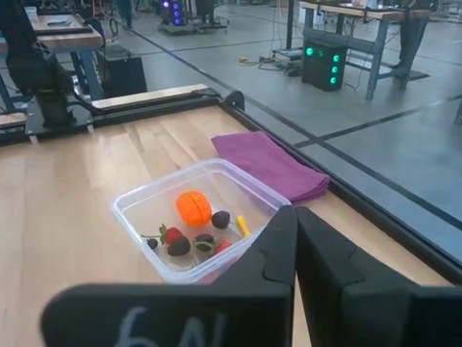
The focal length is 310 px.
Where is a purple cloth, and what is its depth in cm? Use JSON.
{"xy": [248, 149], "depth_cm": 59.9}
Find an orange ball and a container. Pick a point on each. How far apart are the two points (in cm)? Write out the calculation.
Orange ball: pixel (192, 203), depth ≈ 41.5 cm
Container: pixel (238, 194), depth ≈ 45.3 cm
Gap in the image plane ≈ 5.8 cm
Depth gap = 45.3 - 41.5 = 3.8 cm
Total distance = sqrt(gap in the image plane^2 + depth gap^2) = sqrt(5.8^2 + 3.8^2) = 6.9 cm
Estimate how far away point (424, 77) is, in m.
4.054
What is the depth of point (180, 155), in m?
0.606
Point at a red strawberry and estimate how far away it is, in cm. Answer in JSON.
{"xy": [171, 234], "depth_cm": 39.7}
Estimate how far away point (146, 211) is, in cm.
40.5
